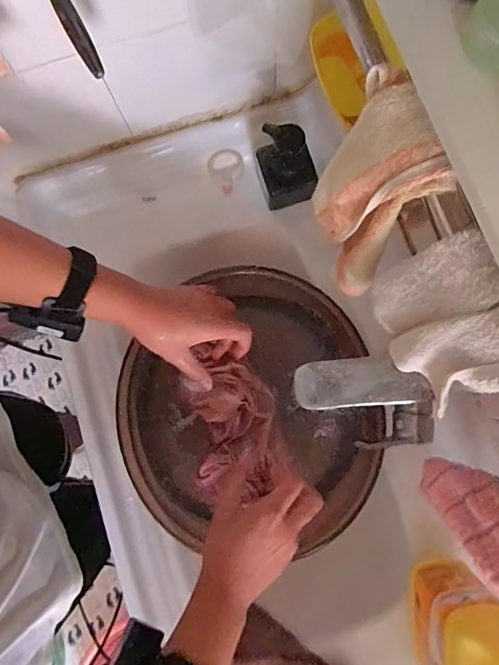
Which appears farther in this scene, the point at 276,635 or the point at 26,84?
the point at 276,635

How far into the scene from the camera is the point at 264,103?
1.923 ft

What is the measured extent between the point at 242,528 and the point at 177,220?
1.285 feet

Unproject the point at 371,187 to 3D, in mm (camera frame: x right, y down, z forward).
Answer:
(90, -107, 319)

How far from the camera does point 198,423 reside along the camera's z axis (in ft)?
1.80

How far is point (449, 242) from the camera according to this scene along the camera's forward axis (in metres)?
0.28

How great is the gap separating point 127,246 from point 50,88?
0.21 m

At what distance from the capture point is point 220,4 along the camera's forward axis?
417 mm

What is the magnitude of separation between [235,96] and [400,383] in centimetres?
42.8

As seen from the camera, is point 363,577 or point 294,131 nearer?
point 294,131

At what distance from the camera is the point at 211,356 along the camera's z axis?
554mm

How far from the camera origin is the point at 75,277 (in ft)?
1.35

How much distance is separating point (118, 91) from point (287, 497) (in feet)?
1.60

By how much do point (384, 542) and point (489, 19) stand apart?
1.996ft

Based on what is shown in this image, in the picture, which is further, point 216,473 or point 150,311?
point 216,473

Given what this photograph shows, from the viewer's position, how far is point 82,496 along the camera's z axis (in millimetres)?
794

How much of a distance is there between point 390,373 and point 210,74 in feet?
1.34

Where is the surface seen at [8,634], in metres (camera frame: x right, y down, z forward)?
(-0.229, 0.286, 0.468)

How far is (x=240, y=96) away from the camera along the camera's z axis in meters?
0.57

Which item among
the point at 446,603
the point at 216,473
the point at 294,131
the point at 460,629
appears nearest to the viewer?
the point at 460,629

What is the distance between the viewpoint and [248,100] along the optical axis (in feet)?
1.89

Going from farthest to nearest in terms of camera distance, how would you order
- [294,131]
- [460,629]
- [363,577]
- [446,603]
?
[363,577]
[294,131]
[446,603]
[460,629]

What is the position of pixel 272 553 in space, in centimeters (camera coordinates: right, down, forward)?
(2.3, 21.1, 45.4)
